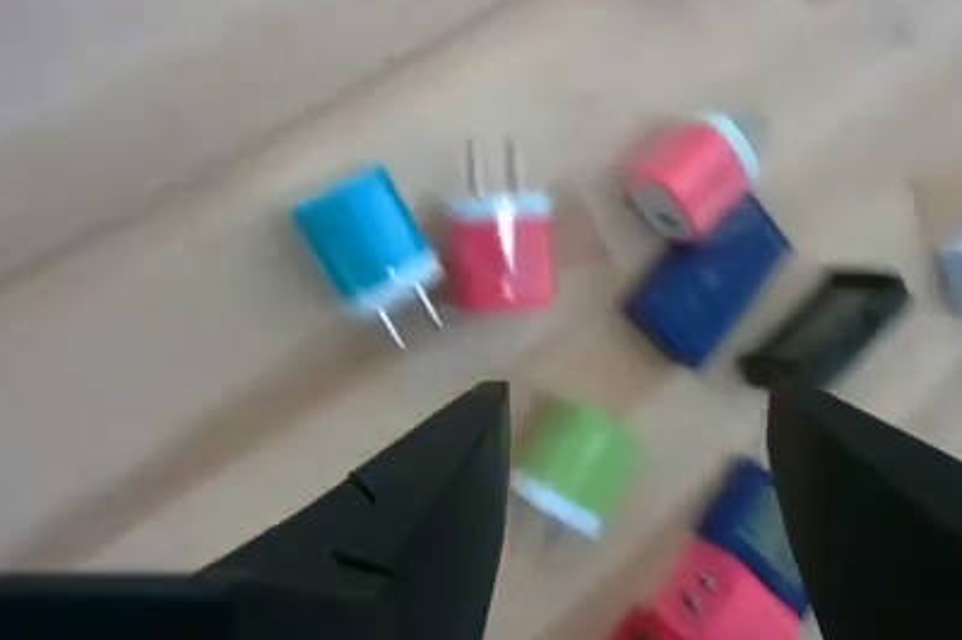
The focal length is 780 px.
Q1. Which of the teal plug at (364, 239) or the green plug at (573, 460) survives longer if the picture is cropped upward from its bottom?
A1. The teal plug.

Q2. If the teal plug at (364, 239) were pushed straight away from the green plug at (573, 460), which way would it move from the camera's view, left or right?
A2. Left.

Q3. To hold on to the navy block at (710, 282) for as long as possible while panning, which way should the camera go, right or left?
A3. Right.

